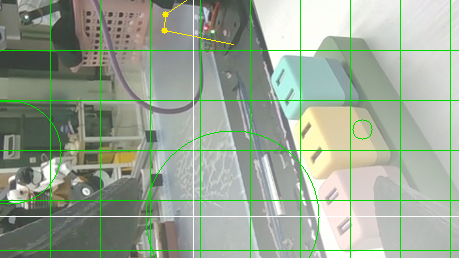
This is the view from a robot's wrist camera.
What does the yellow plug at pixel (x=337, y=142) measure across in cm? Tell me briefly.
Width-wise, the yellow plug at pixel (x=337, y=142) comes in at 4.9 centimetres.
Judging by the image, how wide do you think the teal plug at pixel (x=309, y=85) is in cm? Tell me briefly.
The teal plug at pixel (x=309, y=85) is roughly 4.9 centimetres across.
